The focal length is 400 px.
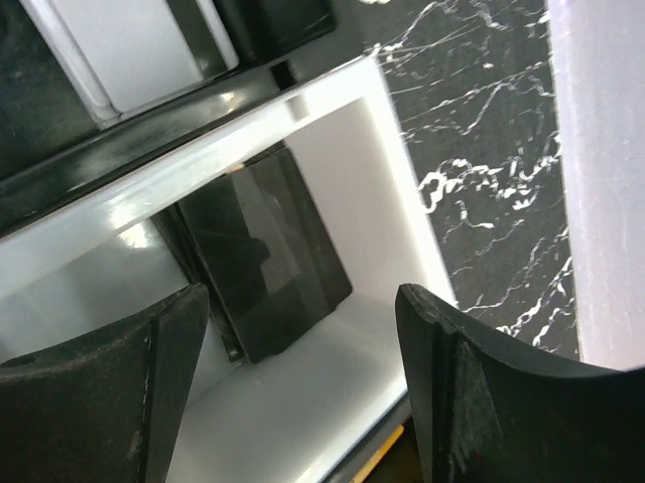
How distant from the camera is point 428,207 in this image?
0.879 ft

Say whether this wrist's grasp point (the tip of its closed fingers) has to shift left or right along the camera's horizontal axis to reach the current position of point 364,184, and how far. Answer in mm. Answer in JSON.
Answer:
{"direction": "right", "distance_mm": 24}

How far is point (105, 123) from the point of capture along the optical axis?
14.9 cm

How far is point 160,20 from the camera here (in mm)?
147

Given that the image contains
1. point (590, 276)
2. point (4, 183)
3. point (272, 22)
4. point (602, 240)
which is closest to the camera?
point (4, 183)

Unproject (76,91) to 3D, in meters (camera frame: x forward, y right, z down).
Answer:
(0.144, -0.091, -0.057)

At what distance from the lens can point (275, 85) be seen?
0.361ft

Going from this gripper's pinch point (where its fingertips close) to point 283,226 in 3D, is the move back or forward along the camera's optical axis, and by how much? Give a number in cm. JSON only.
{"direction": "forward", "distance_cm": 3.4}

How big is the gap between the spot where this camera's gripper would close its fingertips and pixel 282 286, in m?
0.041

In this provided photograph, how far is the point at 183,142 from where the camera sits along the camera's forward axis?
0.099 metres

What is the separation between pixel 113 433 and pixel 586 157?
0.428m

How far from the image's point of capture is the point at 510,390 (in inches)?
2.56

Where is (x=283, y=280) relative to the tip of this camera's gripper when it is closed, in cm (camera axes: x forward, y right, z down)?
(3.9, -1.1, 0.0)

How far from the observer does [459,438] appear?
0.087 metres

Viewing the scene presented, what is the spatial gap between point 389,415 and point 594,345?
0.425 metres

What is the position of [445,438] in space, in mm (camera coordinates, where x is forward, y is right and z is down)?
(95, 30, 47)

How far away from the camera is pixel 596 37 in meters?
0.322

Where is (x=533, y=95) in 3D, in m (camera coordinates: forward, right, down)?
(0.322, 0.172, -0.123)

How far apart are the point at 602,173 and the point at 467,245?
181 mm

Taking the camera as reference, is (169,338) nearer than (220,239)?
Yes

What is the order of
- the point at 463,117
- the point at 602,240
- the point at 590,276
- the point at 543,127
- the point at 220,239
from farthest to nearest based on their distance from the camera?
the point at 590,276 > the point at 602,240 > the point at 543,127 > the point at 463,117 > the point at 220,239

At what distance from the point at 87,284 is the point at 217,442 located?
0.272 feet

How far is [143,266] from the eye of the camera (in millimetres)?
170

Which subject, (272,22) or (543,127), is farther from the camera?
(543,127)

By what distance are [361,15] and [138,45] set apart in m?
0.126

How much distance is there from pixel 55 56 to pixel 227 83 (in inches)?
3.17

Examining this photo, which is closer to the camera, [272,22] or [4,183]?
[4,183]
